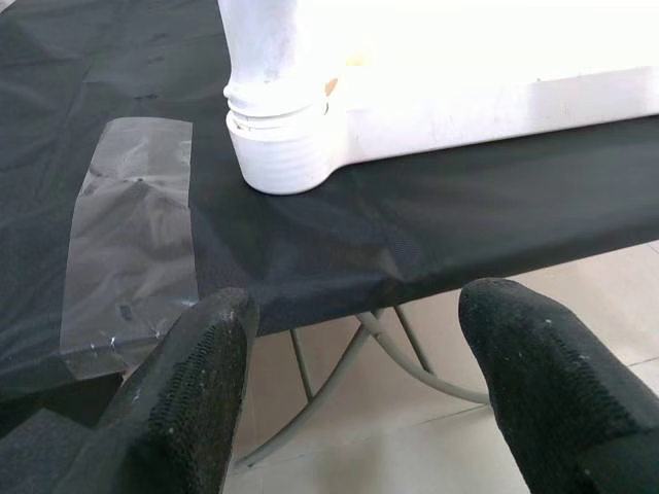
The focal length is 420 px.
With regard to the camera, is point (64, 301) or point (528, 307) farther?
point (64, 301)

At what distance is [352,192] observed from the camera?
222mm

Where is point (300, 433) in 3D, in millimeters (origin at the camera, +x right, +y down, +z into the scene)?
(-57, 361, 810)

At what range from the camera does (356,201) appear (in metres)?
0.217

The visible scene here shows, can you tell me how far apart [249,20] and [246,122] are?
0.045 metres

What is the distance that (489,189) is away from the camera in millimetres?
216

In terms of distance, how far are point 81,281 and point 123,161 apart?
9.9 centimetres

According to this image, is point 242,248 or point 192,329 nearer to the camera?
point 192,329

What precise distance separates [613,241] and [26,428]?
0.222 meters

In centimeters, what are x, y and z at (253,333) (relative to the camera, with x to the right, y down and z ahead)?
(-1.8, 2.1, 10.2)

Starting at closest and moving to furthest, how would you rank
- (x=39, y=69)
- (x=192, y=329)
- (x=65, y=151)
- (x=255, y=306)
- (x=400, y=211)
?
(x=192, y=329), (x=255, y=306), (x=400, y=211), (x=65, y=151), (x=39, y=69)

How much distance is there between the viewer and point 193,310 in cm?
8.6

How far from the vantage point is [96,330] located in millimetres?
171

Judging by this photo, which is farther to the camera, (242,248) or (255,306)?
(242,248)

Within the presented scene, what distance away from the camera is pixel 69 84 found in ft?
1.181

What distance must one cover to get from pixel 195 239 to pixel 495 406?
0.159 meters

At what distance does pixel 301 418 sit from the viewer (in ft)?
2.652

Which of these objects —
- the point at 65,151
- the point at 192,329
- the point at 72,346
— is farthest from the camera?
the point at 65,151

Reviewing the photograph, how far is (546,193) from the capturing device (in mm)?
210

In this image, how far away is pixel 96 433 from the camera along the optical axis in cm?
6.0

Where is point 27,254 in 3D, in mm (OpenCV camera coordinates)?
(-149, 3, 205)

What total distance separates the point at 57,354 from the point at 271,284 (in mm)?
91

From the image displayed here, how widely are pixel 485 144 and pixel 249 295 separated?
0.641ft
